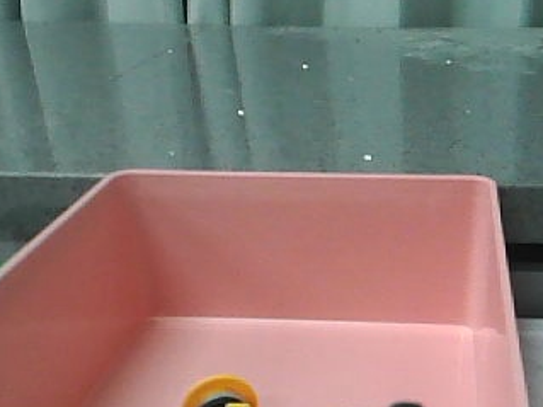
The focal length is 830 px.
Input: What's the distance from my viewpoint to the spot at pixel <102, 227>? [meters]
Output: 0.501 meters.
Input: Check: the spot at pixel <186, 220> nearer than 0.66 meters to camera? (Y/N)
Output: Y.
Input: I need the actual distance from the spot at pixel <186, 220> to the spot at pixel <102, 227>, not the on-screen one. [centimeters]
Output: 5.2 centimeters.
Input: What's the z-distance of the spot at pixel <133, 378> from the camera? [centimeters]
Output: 49.1 centimeters.
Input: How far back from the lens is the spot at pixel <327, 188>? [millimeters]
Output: 502 millimeters.
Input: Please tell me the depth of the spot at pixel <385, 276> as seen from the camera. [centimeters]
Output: 51.4 centimeters.
